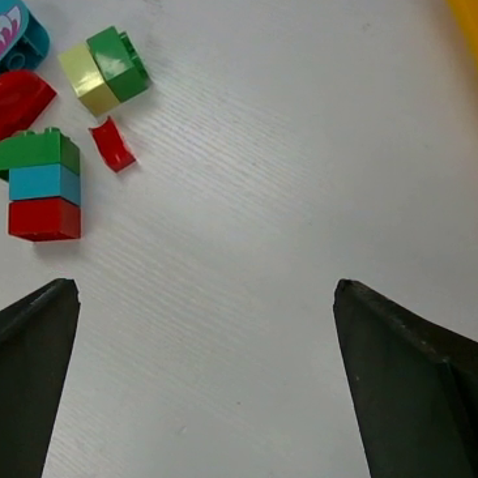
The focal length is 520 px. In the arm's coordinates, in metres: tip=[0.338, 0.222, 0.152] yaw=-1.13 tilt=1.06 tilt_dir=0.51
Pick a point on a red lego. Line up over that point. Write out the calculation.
Red lego: at (34, 220)
Spot straight below the gripper: (239, 308)
Offset right in the picture ≈ -0.113 m
Offset up in the picture ≈ 0.049 m
Picture right, in the arm's axes = (cos(yaw), sin(yaw)) = (cos(-1.13), sin(-1.13)) = (0.427, -0.904)
Picture up, in the arm's axes = (-sin(yaw), cos(yaw)) = (0.904, 0.427)
Move = offset right × picture right + offset up × picture up = -0.113 × (0.427, -0.904) + 0.049 × (0.904, 0.427) = (-0.004, 0.123) m
Target = tip + move = (0.338, 0.222) + (-0.004, 0.123) = (0.334, 0.345) m
Length of the move = √((-0.004)² + 0.123²) = 0.123 m
Already lined up (within 0.02 m)? 0.123 ≥ 0.02, so no
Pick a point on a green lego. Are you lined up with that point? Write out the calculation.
Green lego: at (119, 63)
Spot straight below the gripper: (239, 308)
Offset right in the picture ≈ -0.065 m
Offset up in the picture ≈ 0.139 m
Picture right, in the arm's axes = (cos(yaw), sin(yaw)) = (cos(-1.13), sin(-1.13)) = (0.427, -0.904)
Picture up, in the arm's axes = (-sin(yaw), cos(yaw)) = (0.904, 0.427)
Move = offset right × picture right + offset up × picture up = -0.065 × (0.427, -0.904) + 0.139 × (0.904, 0.427) = (0.098, 0.118) m
Target = tip + move = (0.338, 0.222) + (0.098, 0.118) = (0.436, 0.340) m
Length of the move = √(0.098² + 0.118²) = 0.153 m
Lined up (within 0.02 m)? 0.153 ≥ 0.02, so no
